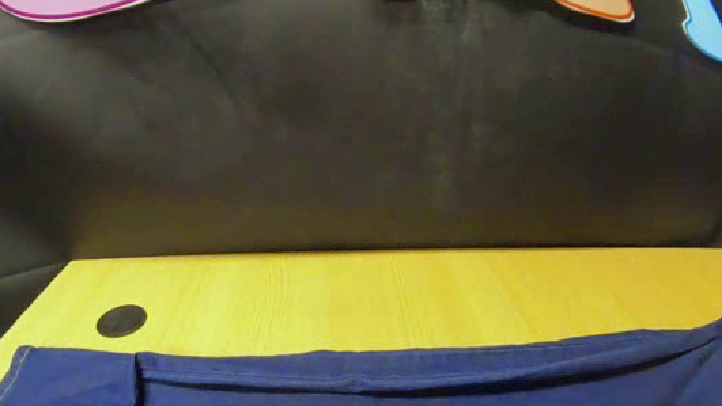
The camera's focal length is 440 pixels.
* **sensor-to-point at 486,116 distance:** 17.1 inches
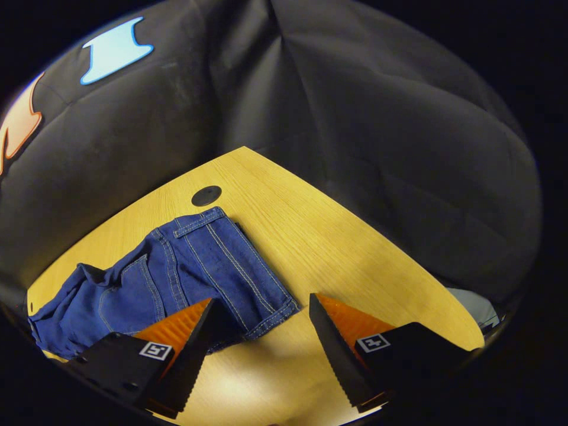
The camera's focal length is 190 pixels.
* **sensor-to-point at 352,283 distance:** 6.7 inches
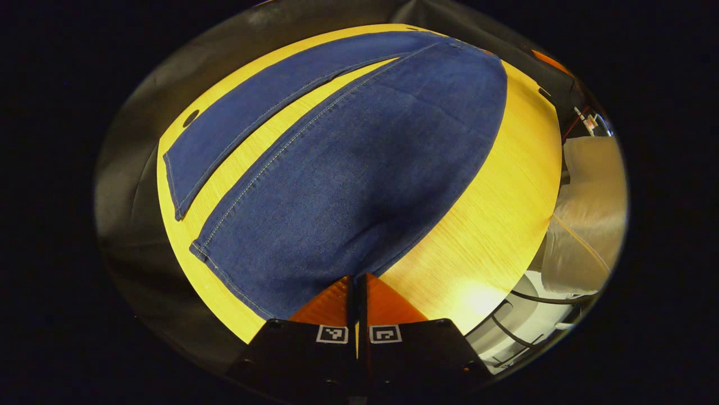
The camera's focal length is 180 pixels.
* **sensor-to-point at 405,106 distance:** 5.8 inches
